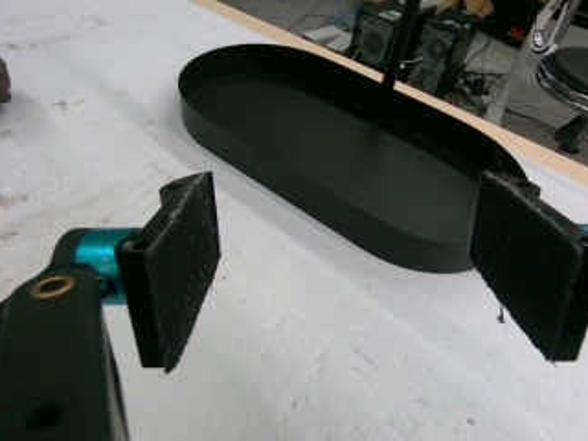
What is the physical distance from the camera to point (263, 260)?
243mm

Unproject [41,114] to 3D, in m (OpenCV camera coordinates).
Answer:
(-0.199, -0.083, 0.321)

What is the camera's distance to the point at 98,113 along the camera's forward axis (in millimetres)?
331

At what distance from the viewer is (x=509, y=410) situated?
19.2 cm

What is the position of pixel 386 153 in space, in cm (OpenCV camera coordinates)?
(7.8, -5.7, 33.3)

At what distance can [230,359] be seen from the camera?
0.649ft

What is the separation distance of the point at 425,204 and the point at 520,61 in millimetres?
1540

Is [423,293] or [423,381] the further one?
[423,293]

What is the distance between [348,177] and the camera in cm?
30.7

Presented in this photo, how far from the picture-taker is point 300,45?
0.498 metres

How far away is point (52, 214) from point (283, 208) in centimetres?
14.4

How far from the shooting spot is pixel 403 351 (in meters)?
0.209

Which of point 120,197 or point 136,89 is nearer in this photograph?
point 120,197

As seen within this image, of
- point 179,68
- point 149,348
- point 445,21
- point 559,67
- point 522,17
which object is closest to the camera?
point 149,348

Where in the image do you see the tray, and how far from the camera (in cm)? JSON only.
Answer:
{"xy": [291, 142], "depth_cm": 33.0}

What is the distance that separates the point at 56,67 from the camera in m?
0.376

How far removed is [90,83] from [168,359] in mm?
354

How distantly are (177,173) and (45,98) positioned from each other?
0.148 meters
